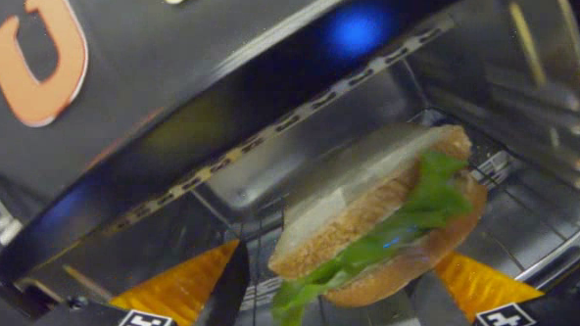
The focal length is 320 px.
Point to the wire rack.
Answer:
[363,325]

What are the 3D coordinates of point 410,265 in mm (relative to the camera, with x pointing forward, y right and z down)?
(97, 40, 41)

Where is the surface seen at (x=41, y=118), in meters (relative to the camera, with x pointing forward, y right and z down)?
(0.471, -0.494, -0.075)

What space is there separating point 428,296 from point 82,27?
0.622 m

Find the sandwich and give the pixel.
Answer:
(378, 212)

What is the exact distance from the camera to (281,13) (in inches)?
17.99

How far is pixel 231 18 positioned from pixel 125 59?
20.0 centimetres

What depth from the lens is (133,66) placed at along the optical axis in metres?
0.462

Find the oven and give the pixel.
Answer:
[363,57]

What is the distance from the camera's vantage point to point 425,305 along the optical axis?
3.61 inches

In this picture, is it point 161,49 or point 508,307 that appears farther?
point 161,49

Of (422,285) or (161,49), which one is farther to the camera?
(161,49)

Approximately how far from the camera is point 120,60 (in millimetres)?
455

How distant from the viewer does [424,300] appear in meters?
0.094

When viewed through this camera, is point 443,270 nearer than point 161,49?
Yes

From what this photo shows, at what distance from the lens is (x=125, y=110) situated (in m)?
0.486

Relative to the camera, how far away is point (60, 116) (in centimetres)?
47.4

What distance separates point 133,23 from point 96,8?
91 mm

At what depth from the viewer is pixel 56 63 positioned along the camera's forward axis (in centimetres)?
44.1

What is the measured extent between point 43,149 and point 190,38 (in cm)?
38.9
